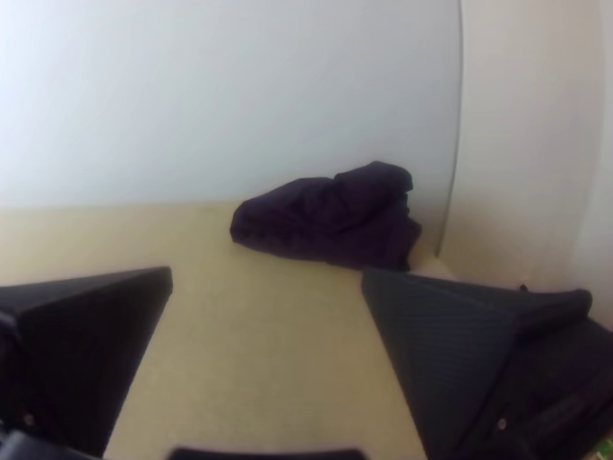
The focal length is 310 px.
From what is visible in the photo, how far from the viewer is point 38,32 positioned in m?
0.39

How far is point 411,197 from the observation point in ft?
2.52

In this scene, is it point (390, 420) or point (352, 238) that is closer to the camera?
point (390, 420)

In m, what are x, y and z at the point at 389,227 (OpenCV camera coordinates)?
(0.098, -0.002, 0.356)

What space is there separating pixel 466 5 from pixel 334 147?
537 mm

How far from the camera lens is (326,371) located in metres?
0.23

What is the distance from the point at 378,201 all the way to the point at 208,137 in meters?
0.40

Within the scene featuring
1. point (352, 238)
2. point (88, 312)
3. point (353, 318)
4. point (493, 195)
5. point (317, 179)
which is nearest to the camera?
point (88, 312)

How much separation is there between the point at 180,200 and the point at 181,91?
0.24 m

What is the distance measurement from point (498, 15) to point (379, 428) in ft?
2.81

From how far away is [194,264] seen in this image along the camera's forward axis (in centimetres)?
36.2

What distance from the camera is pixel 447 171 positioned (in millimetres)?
759

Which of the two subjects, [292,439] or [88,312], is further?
[292,439]

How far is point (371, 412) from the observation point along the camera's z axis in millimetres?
195

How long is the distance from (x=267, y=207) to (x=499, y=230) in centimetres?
62.7

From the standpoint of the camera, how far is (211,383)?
213 millimetres

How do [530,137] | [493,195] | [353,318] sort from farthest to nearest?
[493,195], [530,137], [353,318]

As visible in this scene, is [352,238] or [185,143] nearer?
[352,238]

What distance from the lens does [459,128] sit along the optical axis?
70.9cm

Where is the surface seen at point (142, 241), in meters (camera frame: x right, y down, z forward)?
(-0.235, 0.021, 0.402)

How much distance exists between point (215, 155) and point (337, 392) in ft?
1.78

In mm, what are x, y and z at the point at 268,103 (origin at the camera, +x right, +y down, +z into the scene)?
(-75, -260, 594)

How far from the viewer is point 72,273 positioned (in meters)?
0.31
